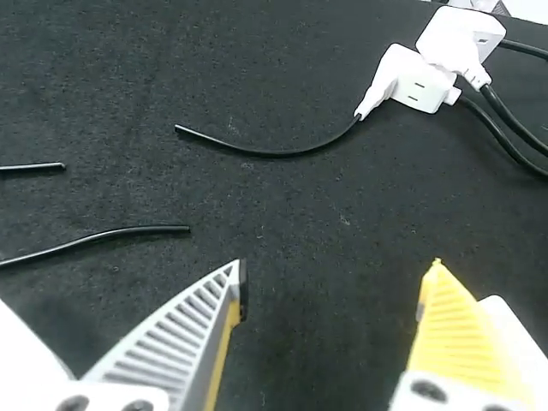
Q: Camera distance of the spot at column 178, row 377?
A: 8.3 centimeters
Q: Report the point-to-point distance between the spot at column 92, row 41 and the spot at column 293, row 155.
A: 15.0 centimeters
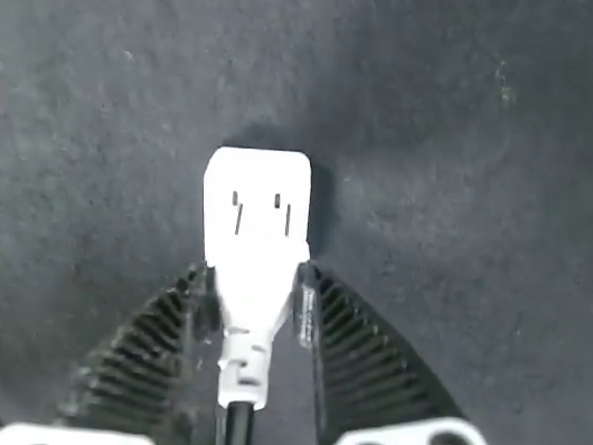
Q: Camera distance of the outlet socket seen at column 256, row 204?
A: 14.0 centimeters
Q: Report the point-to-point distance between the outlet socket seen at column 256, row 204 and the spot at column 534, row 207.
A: 8.8 centimeters
